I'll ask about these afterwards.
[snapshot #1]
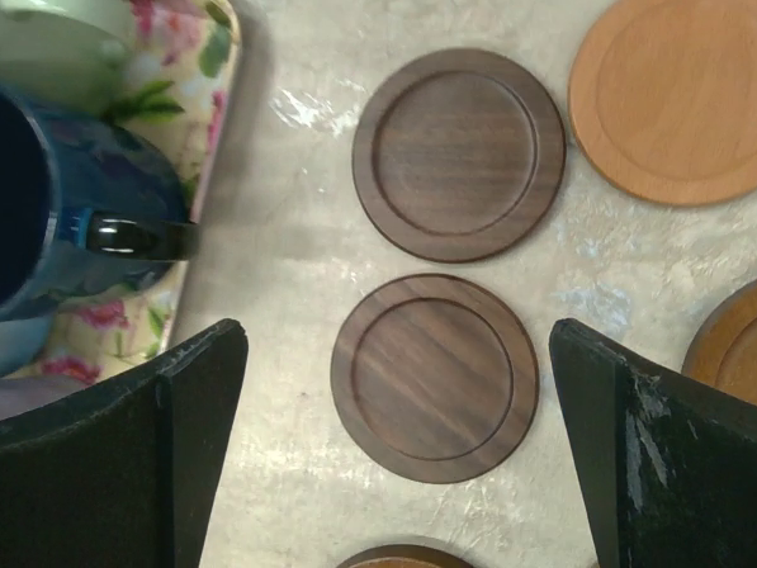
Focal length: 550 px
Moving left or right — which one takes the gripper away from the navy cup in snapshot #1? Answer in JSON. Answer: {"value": "right"}
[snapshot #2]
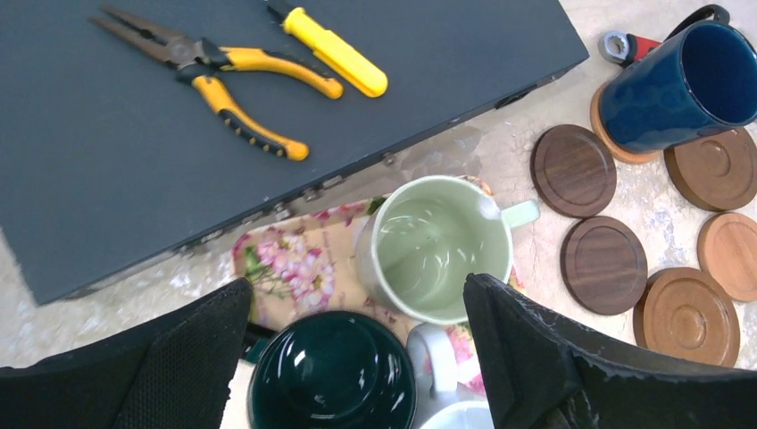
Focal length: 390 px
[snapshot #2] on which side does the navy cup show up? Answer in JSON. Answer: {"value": "right"}
